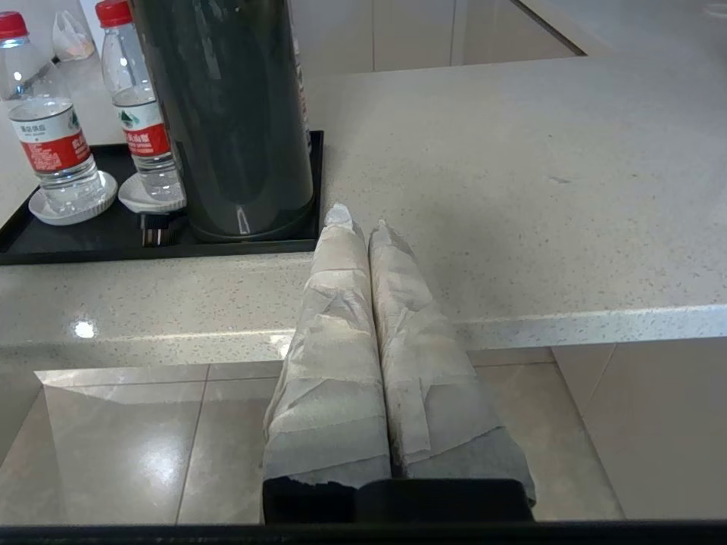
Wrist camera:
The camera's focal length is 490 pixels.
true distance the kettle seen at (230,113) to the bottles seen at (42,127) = 8.8 inches
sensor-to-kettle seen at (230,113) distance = 15.6 inches
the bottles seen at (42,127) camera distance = 18.3 inches
